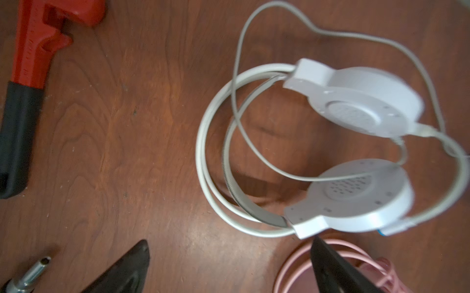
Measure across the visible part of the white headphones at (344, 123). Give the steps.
Real span ≈ 28.3 cm
Edge pixels: (303, 238), (376, 36)
Span in the image = √((376 − 303)² + (238 − 36)²) = 215 px
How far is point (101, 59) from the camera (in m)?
0.18
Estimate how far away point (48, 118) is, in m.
0.17
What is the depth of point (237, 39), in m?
0.20
